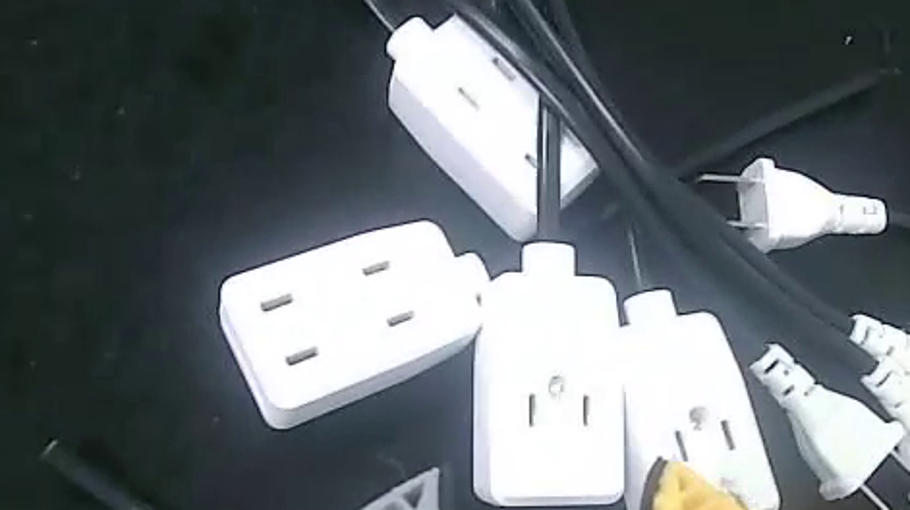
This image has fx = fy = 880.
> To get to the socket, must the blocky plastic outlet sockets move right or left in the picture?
right
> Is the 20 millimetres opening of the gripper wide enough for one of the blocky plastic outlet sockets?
no
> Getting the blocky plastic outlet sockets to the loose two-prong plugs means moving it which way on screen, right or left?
right
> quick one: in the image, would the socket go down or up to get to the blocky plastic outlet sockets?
up
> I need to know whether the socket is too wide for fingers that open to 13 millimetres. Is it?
yes
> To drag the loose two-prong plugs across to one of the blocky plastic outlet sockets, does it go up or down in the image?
up
